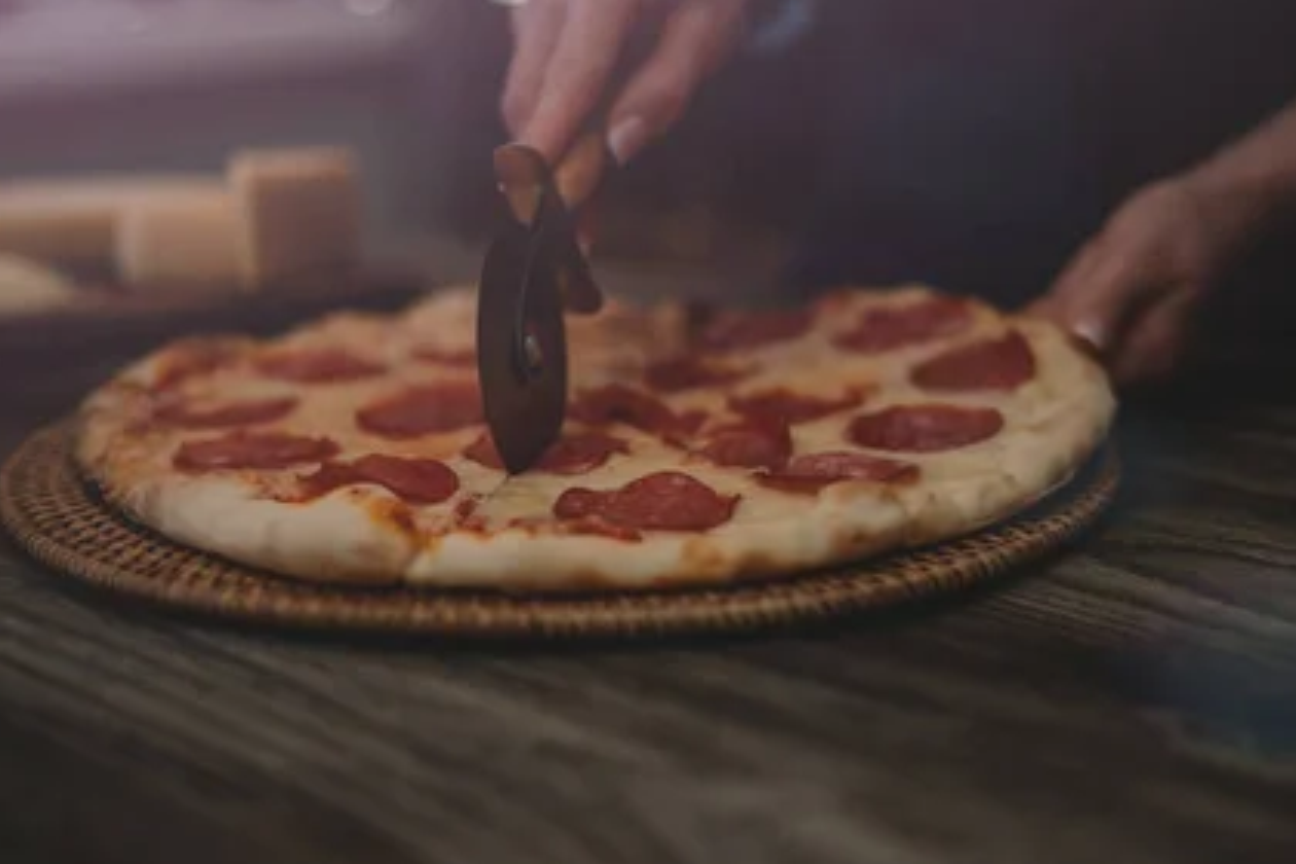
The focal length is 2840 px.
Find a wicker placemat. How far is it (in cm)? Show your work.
Location: (470, 612)
Endpoints: (7, 529), (1072, 538)
Size in pixels = √((1072 - 7)² + (538 - 529)²) = 1065 px
Real size ≈ 30.4 cm
Depth = focal length · real size / size in pixels = 2840 · 30.4 / 1065 = 81.1 cm
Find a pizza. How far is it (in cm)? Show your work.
Location: (621, 455)
Endpoints: (84, 464), (1112, 418)
Size in pixels = √((1112 - 84)² + (464 - 418)²) = 1029 px
Real size ≈ 32.9 cm
Depth = focal length · real size / size in pixels = 2840 · 32.9 / 1029 = 90.8 cm
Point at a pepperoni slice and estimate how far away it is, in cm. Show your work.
Location: (649, 504)
Endpoints: (556, 504), (739, 501)
Size in pixels = √((739 - 556)² + (504 - 501)²) = 183 px
Real size ≈ 5.3 cm
Depth = focal length · real size / size in pixels = 2840 · 5.3 / 183 = 82.3 cm
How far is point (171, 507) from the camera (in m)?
0.83
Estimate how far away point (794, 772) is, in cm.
72.1
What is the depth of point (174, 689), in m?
0.76
